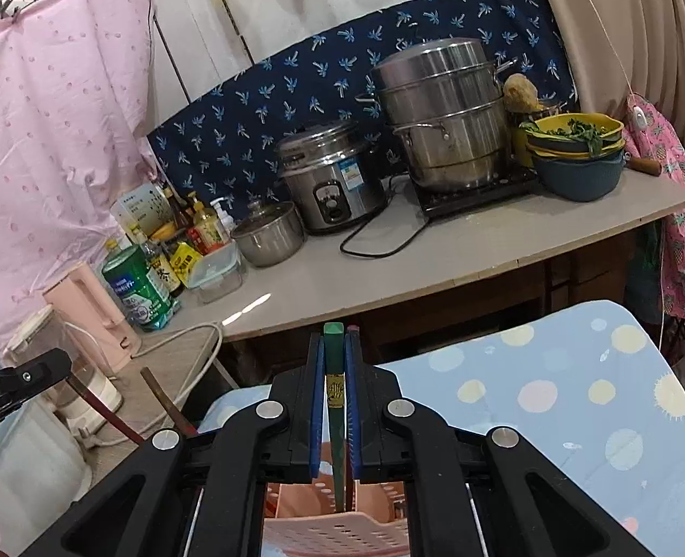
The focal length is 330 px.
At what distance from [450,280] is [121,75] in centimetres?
118.2

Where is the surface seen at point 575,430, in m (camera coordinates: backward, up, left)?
(-0.263, -0.163, -0.244)

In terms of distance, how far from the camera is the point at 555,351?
14.13 inches

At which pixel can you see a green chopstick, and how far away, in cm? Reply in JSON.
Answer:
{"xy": [335, 374], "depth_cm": 11.6}

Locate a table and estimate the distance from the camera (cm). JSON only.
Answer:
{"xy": [605, 418], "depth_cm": 25.2}

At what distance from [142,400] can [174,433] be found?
558 millimetres

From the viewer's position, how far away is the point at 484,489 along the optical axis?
59mm

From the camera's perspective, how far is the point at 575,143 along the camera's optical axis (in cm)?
46.7

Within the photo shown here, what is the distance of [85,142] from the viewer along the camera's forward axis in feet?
2.40

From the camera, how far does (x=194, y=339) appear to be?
611mm

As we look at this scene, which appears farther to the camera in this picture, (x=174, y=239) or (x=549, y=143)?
(x=174, y=239)

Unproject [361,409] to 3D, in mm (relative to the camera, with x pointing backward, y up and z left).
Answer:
(-80, -33, -5)

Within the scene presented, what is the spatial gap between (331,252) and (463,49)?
53.6 centimetres

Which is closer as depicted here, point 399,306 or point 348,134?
point 399,306

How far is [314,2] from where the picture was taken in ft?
2.72

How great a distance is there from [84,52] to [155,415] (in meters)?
1.07

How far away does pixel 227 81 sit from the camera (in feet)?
2.92

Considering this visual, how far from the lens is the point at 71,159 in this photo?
69.7 centimetres

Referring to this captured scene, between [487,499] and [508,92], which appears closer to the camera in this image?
[487,499]
